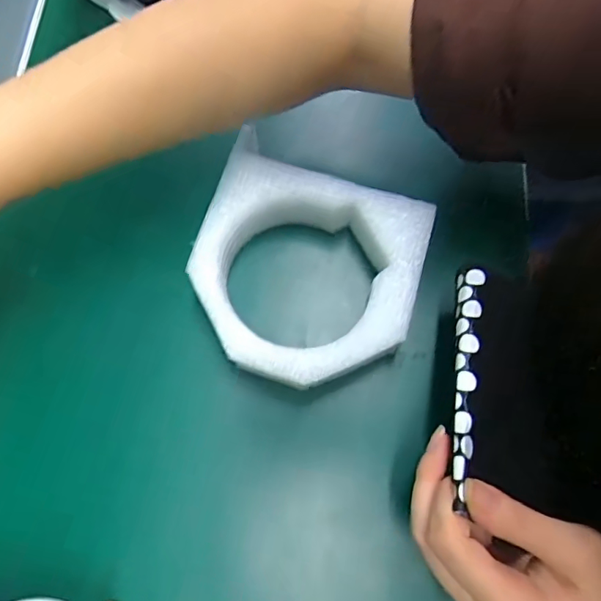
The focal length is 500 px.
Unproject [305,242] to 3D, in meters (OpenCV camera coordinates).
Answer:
(0.003, -0.037, 0.318)

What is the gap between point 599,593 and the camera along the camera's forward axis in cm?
18.7

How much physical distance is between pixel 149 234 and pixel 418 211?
7.10 inches

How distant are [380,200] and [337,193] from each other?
24mm

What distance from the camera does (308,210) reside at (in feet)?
0.963

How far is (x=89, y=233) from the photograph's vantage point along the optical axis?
1.081 ft

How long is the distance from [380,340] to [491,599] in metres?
0.120

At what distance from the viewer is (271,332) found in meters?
0.319

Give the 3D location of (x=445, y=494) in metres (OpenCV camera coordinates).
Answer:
(0.059, 0.078, 0.201)

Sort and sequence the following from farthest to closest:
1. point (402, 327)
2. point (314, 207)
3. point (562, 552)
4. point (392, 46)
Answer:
point (314, 207) > point (402, 327) > point (392, 46) > point (562, 552)

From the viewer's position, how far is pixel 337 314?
12.40 inches

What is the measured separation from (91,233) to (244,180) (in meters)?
0.121

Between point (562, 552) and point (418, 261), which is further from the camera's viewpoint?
point (418, 261)

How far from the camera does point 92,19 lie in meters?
0.363

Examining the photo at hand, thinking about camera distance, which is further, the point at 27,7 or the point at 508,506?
the point at 27,7

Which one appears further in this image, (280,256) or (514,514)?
(280,256)

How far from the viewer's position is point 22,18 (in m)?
0.375

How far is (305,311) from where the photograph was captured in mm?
319

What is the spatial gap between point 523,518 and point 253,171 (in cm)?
21.4

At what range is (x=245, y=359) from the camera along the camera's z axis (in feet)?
0.834

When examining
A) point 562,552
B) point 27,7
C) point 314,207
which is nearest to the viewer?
point 562,552

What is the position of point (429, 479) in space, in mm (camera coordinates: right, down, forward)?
(56, 77, 215)

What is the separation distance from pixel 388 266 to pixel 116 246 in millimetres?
187
